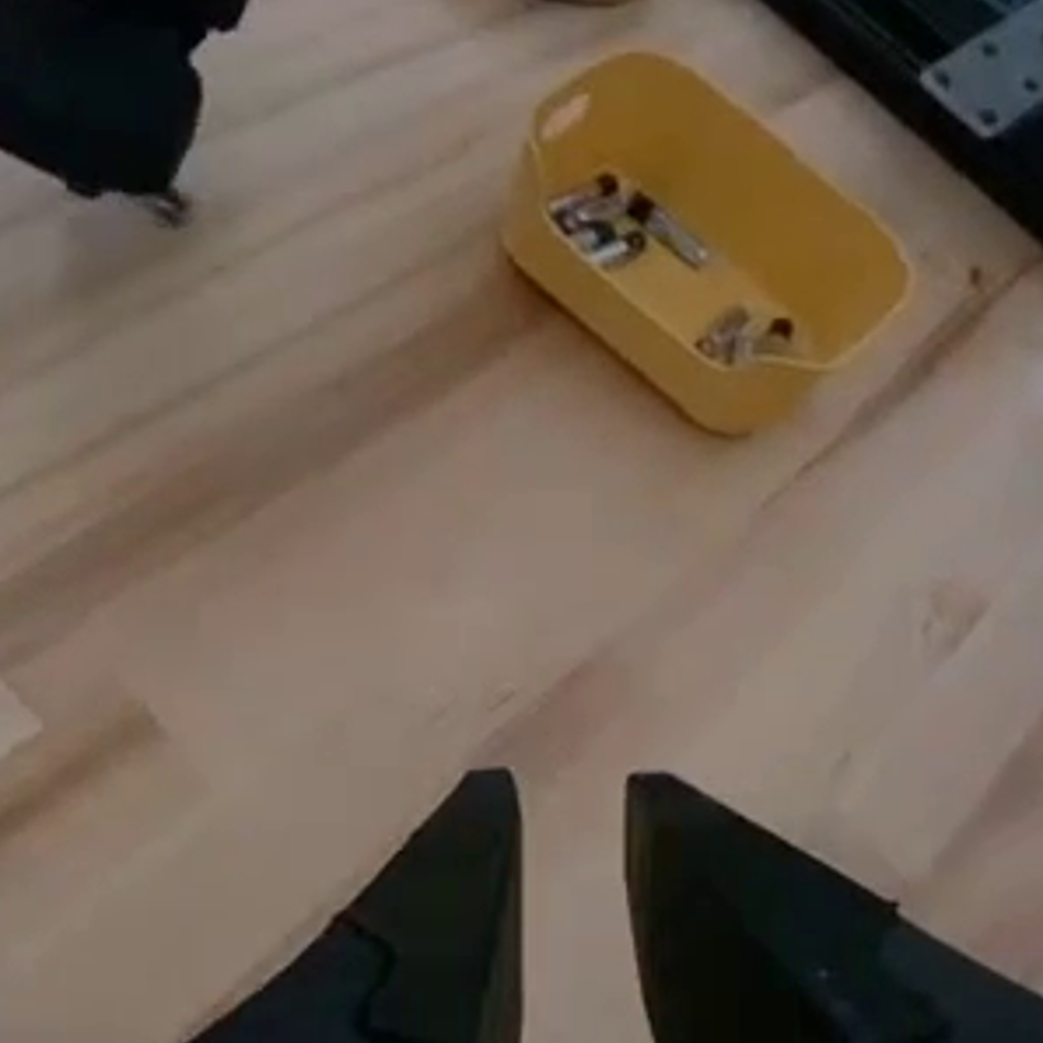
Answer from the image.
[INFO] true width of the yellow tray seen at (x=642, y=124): 6 inches.
